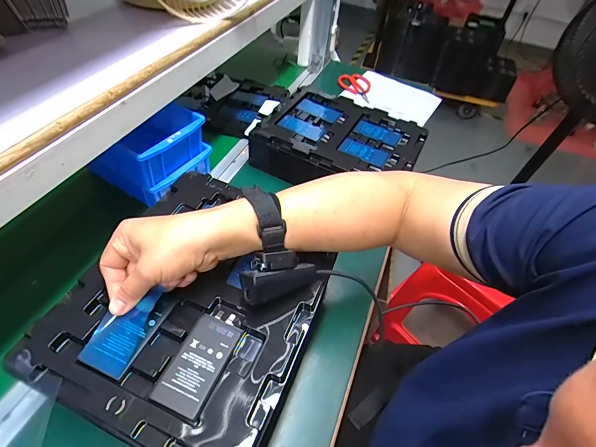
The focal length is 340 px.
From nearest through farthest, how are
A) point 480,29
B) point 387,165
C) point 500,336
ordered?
point 500,336, point 387,165, point 480,29

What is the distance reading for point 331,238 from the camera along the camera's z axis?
0.346 meters

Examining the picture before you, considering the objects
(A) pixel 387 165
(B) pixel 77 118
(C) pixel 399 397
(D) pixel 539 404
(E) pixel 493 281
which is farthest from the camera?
(A) pixel 387 165

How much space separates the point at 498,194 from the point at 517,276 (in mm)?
67

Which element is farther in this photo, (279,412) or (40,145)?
(279,412)

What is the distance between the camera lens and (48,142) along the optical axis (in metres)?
0.304

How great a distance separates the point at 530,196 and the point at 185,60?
16.42 inches

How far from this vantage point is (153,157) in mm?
474

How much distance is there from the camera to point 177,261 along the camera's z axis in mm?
288

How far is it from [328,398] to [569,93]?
2.920 ft

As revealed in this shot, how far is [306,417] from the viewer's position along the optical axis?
1.238 ft

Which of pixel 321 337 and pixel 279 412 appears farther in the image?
pixel 321 337

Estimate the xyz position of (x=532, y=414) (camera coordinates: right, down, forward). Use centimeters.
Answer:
(12.5, 10.2, 18.3)

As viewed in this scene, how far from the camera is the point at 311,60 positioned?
0.911 metres

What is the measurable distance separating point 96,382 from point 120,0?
531 millimetres

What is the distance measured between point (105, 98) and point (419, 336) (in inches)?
48.55

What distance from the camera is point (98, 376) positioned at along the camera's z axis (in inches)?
10.84

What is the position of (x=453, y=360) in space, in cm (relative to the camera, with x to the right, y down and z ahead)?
(13.0, 11.5, 28.8)

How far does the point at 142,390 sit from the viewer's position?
281mm

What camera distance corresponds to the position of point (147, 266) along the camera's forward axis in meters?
0.282

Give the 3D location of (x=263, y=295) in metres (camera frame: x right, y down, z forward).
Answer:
(-0.032, 0.066, 0.312)

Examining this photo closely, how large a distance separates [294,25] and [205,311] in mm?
774

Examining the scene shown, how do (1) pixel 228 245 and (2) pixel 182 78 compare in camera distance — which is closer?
(1) pixel 228 245
